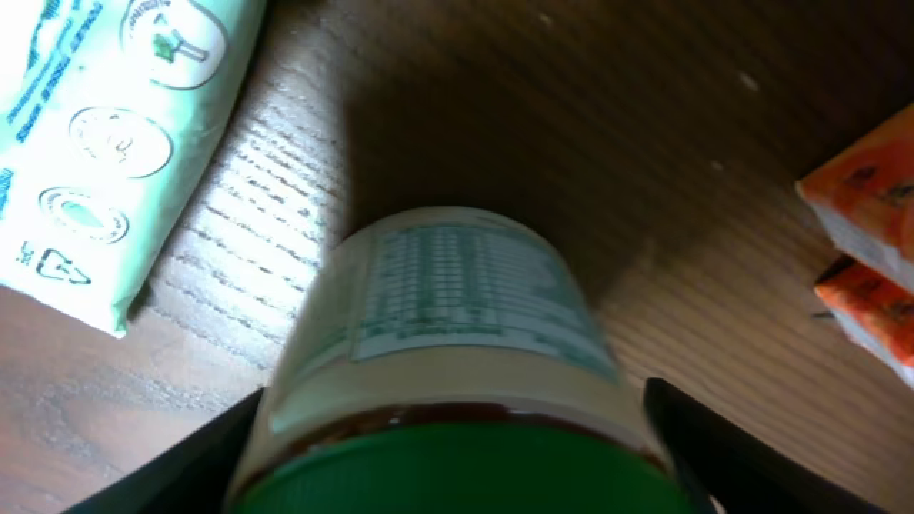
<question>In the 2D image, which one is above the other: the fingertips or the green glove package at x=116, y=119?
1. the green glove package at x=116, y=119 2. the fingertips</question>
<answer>1</answer>
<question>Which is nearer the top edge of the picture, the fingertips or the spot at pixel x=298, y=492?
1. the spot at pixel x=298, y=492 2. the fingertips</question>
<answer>2</answer>
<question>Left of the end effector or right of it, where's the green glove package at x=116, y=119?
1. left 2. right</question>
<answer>1</answer>
